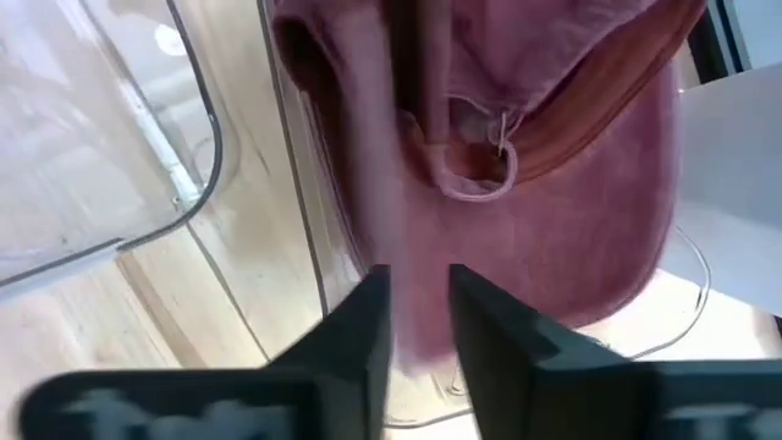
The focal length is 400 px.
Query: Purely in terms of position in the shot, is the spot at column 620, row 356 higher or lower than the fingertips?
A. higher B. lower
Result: B
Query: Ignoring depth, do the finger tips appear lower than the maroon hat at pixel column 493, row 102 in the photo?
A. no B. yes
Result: B
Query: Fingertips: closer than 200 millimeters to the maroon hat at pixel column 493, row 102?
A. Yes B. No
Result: A
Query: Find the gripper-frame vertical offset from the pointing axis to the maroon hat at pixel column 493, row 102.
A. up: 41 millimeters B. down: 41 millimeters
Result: A
